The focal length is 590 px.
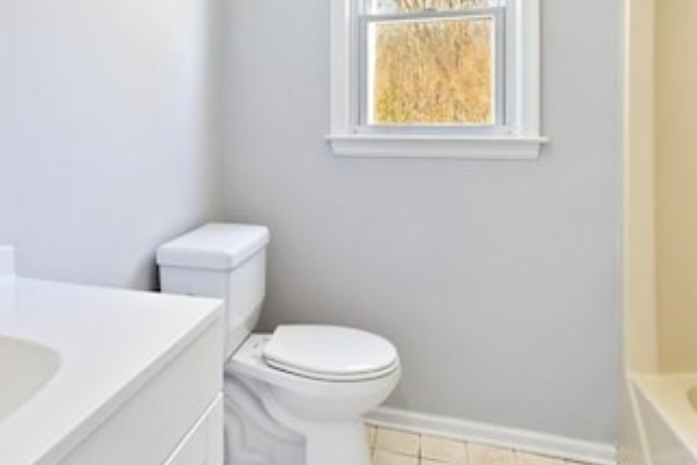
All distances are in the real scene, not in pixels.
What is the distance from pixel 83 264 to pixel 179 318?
22.9 inches

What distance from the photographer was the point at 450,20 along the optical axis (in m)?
2.22

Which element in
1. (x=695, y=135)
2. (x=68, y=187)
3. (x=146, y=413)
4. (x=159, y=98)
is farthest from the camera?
(x=695, y=135)

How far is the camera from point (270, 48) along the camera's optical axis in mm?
2243

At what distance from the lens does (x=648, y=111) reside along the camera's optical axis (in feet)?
6.78

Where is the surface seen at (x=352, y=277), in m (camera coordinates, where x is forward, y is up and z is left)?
(2.33, -0.16, 0.00)

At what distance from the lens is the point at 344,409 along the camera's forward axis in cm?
180

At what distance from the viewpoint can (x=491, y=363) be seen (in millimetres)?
2324

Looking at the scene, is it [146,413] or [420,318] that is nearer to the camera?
[146,413]

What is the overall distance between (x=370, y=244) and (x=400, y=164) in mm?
321

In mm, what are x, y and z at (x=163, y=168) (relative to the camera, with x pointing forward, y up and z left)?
(1830, 205, 600)

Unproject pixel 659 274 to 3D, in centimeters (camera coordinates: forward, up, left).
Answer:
(216, -11, -95)

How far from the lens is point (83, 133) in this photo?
1369 millimetres

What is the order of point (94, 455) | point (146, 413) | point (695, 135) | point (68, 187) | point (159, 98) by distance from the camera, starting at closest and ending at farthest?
point (94, 455)
point (146, 413)
point (68, 187)
point (159, 98)
point (695, 135)

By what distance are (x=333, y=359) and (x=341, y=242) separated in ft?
1.94

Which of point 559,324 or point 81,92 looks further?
point 559,324

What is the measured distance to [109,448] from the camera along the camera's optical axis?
0.73 m

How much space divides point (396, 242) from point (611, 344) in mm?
757

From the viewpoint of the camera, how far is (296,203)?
7.61ft

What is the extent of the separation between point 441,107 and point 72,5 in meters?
1.41

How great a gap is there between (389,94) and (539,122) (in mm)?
522

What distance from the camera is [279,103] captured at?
7.45 ft

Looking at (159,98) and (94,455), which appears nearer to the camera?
(94,455)
